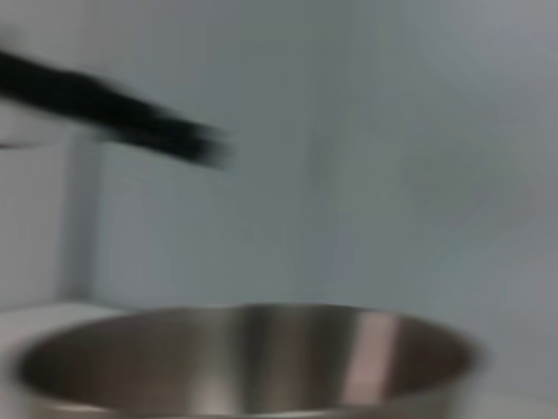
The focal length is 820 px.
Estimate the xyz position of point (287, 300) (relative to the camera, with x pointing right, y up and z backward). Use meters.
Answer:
(0.008, -0.089, -0.800)

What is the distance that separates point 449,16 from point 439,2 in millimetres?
16

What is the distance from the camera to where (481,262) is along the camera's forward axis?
2.101ft

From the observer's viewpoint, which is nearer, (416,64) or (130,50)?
(416,64)

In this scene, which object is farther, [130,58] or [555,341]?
[130,58]

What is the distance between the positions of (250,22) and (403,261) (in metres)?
0.303

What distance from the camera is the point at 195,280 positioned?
90.0 centimetres

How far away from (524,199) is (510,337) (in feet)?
0.354

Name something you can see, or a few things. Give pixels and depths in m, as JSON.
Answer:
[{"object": "bowl", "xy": [246, 391], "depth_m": 0.487}]

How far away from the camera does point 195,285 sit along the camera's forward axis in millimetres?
900

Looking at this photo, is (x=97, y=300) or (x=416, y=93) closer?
(x=416, y=93)

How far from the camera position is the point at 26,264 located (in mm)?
961

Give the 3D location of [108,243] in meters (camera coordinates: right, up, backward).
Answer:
(-0.205, -0.041, -1.012)

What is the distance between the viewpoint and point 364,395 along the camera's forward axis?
1.550 ft

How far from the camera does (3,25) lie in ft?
2.988

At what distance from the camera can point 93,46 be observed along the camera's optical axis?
0.989 meters

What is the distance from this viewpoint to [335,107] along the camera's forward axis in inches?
29.47

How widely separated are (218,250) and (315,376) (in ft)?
1.315
